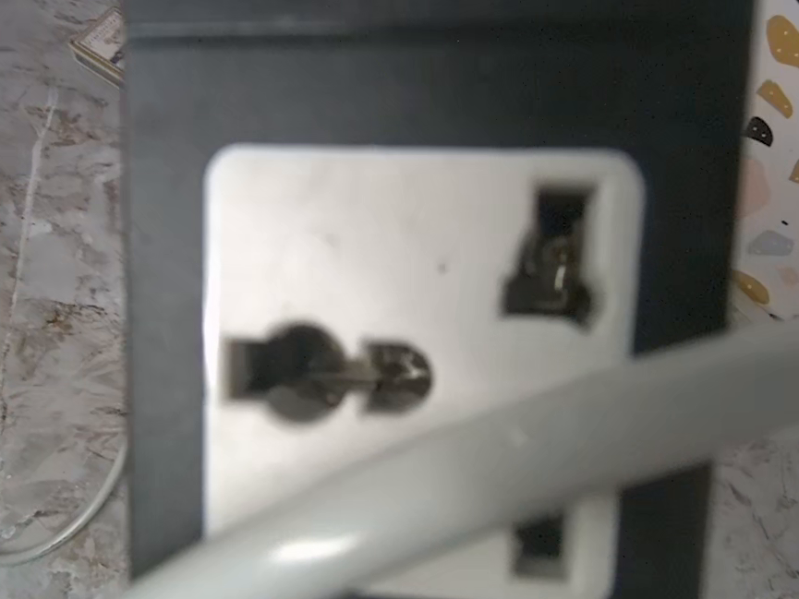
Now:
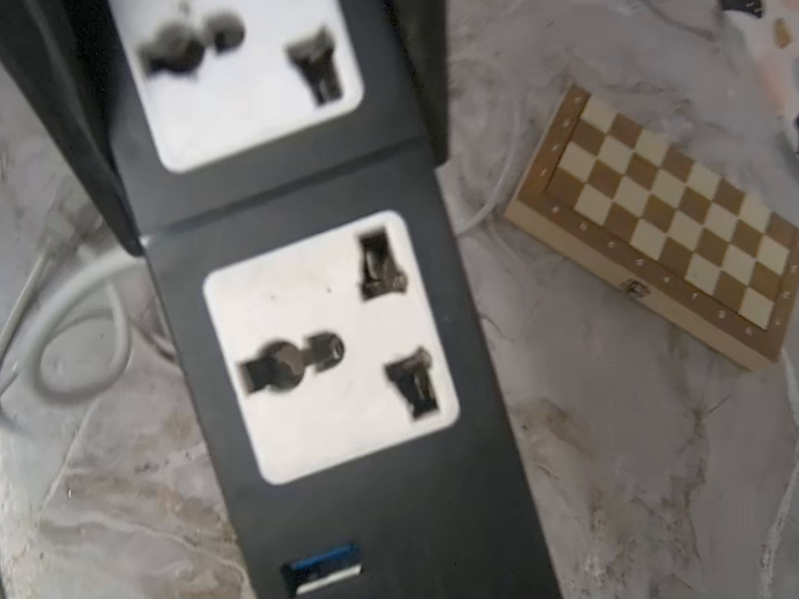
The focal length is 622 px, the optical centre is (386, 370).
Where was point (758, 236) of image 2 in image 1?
hidden
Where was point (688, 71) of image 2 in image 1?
hidden
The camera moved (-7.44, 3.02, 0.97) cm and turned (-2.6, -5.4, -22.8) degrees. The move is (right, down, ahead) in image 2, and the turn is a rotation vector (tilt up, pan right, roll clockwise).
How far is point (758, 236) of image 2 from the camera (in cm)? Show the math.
In image 1: hidden, so can't triangulate
Depth: about 51.5 cm
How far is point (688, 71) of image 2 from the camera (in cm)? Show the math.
In image 1: hidden, so can't triangulate
Depth: about 58.2 cm
